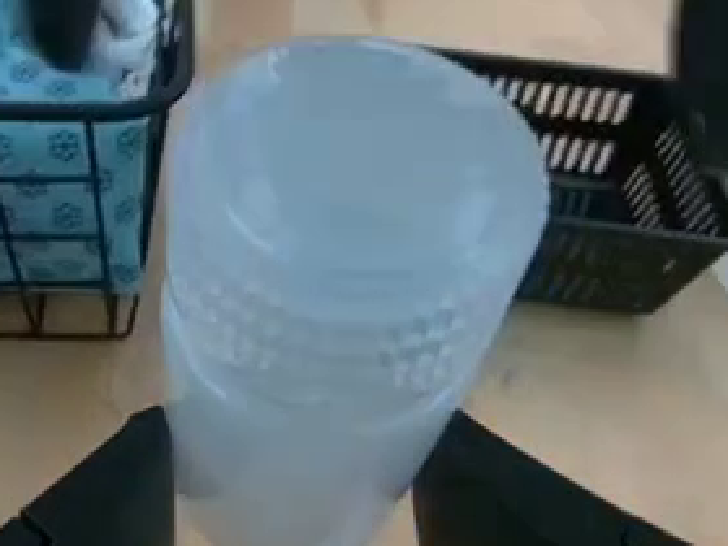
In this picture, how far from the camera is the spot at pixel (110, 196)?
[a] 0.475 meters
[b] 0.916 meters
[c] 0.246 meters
c

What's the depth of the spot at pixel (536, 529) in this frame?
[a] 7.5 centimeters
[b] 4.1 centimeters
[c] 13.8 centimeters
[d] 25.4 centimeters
a

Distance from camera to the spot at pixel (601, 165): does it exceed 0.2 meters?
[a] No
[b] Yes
b

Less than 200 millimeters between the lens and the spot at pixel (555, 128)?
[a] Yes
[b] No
b

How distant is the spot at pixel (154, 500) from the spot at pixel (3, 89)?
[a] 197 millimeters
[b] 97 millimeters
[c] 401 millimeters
a

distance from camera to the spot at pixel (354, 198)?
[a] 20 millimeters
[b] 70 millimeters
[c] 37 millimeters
b

